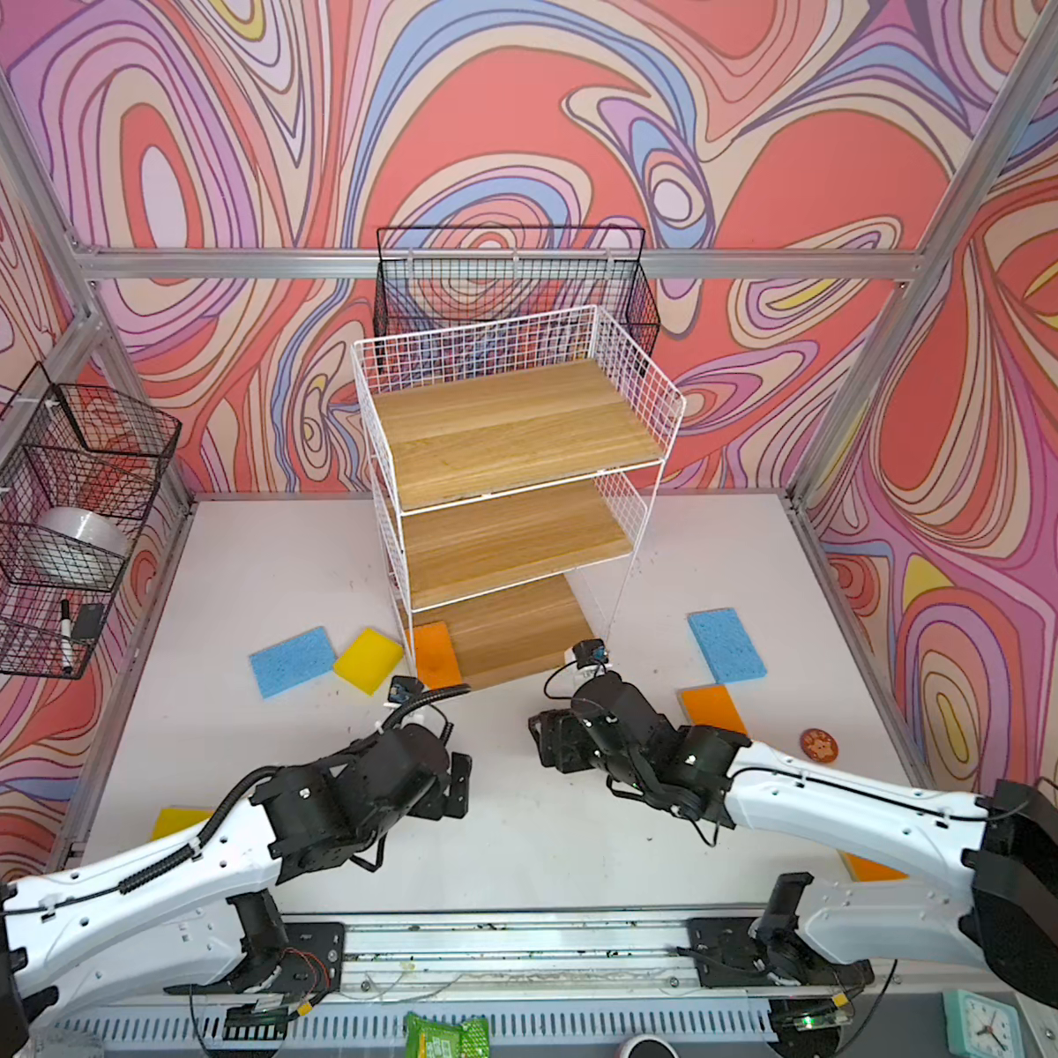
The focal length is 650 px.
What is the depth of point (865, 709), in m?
0.97
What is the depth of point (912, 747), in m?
0.97
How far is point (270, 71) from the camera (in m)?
0.78
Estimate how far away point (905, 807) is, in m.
0.48
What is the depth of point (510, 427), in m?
0.73
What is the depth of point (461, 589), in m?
0.79
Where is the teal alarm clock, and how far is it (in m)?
(978, 1026), 0.688 m
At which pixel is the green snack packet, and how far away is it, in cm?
(471, 1038), 68.8 cm
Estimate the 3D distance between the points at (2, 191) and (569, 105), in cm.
71.3
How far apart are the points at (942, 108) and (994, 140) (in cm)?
7.4
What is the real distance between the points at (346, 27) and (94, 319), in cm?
52.0
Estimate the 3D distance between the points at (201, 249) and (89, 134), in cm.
17.2
